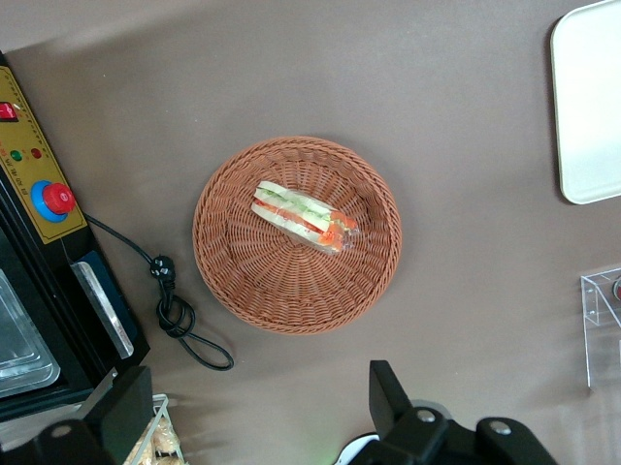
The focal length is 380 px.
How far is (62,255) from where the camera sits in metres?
0.50

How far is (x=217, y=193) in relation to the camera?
52.7 cm

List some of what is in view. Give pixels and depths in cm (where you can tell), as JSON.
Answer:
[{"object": "red button", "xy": [54, 198], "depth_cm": 50.3}, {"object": "cream tray", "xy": [592, 107], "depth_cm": 52.7}, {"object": "coiled black cable", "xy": [174, 316]}, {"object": "sandwich", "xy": [302, 216], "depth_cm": 47.3}, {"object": "round reddish-brown wicker basket", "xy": [232, 282], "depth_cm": 57.5}]

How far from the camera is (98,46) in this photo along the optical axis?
51.3cm

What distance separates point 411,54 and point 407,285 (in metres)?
0.34

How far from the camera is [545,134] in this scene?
540 millimetres

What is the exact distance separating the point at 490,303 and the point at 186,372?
53.3cm

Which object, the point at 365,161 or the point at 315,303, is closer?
the point at 365,161

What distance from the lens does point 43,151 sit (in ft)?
1.71

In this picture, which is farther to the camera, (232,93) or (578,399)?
(578,399)

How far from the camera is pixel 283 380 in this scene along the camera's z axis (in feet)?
2.17

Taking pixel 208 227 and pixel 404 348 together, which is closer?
pixel 208 227

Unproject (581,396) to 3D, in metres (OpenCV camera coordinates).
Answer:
(0.479, 0.285, 0.668)

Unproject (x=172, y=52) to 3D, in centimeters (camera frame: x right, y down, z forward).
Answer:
(-19.4, -25.4, 51.4)

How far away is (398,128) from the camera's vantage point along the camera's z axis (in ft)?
1.77

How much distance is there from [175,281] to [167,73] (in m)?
0.31

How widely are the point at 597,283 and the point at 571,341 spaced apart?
0.359 ft

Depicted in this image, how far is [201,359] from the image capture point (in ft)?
2.13
